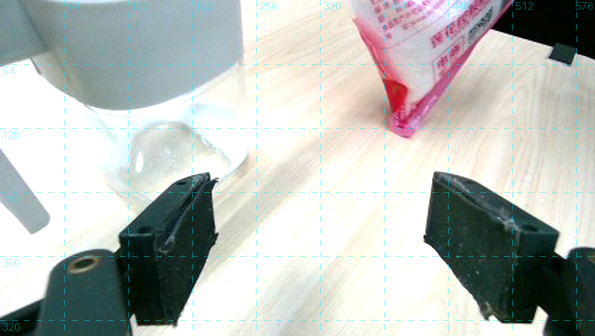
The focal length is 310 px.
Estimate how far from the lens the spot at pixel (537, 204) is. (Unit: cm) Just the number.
18.2
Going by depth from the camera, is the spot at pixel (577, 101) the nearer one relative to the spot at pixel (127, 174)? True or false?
false
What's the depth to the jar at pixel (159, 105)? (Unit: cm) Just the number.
10.9
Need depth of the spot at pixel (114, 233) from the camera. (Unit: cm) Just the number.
14.7
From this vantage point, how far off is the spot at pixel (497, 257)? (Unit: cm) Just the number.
6.9
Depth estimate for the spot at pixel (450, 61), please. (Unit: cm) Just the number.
17.5
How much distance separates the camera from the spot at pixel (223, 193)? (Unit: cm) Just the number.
16.8
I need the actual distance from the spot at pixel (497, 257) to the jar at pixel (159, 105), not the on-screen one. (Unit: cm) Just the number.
11.2
